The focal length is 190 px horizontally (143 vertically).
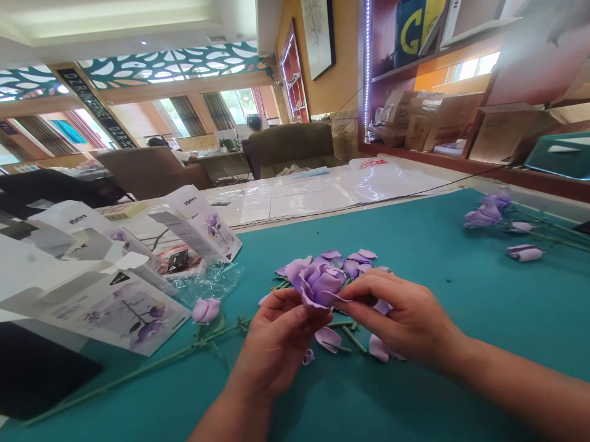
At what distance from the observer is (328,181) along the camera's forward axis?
0.992 metres

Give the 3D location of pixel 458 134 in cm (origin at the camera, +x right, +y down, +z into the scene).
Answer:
(73.3, -51.9, 81.7)

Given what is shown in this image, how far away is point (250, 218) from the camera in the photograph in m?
0.721

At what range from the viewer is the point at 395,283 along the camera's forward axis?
16.7 cm

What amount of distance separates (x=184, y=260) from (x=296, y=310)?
0.418m

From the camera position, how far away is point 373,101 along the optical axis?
1210mm

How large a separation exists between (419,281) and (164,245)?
0.703m

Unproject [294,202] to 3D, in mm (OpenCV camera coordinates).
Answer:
(-2, -102, 820)

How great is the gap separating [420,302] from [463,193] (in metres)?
0.717

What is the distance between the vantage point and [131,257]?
0.291m

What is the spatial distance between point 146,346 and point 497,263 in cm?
64.1

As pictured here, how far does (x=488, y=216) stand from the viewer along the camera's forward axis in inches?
15.60

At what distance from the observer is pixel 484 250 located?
0.391 m

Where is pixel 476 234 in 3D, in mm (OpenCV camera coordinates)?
(450, 43, 446)

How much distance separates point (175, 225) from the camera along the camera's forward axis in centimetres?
40.3

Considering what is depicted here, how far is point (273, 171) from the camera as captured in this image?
5.926ft
